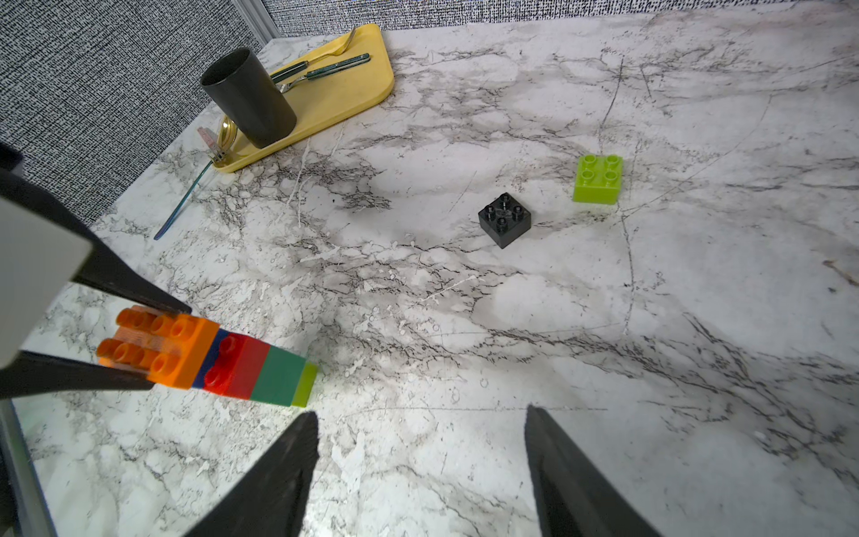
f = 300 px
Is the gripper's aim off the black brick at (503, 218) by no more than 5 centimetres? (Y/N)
N.
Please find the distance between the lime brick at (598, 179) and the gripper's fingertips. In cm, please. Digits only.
23.5
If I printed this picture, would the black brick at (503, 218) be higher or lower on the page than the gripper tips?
Higher.
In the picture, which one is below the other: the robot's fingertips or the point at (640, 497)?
The point at (640, 497).
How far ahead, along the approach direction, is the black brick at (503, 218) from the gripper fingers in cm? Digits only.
17.8
